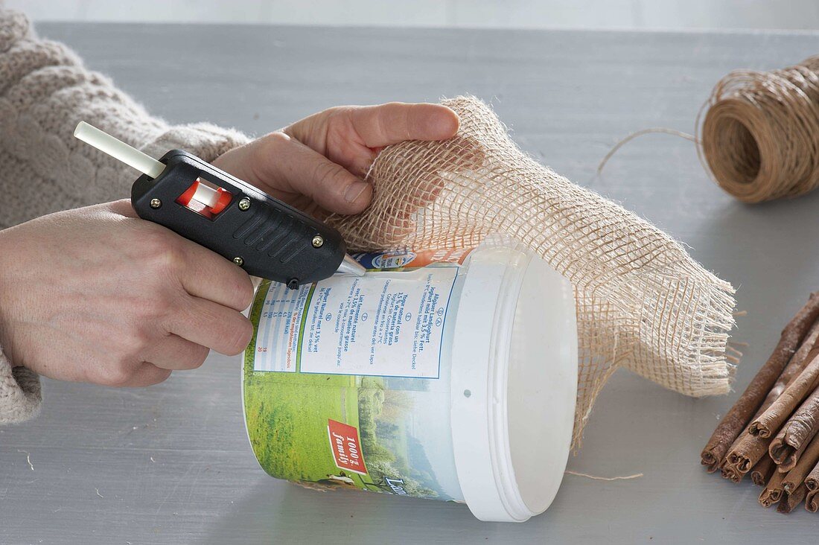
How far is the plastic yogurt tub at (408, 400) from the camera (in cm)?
87.2
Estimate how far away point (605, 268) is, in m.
0.92
